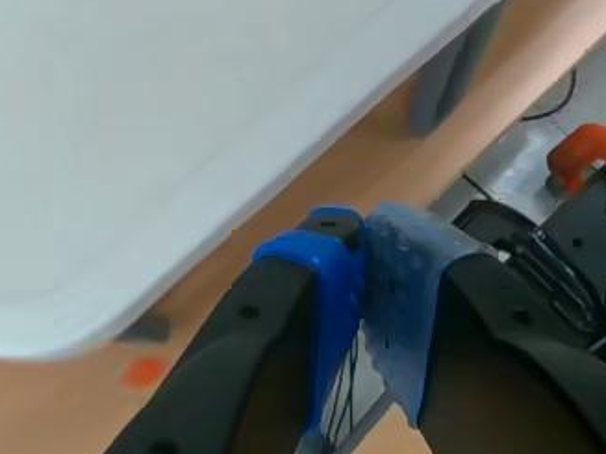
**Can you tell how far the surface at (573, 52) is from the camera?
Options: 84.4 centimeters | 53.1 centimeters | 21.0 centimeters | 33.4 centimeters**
53.1 centimeters

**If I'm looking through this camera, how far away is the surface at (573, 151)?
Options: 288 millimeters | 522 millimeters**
522 millimeters

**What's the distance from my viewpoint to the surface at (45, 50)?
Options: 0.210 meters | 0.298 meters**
0.298 meters

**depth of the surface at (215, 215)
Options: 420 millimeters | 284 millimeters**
284 millimeters

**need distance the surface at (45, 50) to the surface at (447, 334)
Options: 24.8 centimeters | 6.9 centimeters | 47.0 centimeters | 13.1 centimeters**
24.8 centimeters

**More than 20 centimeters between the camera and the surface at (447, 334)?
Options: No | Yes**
No

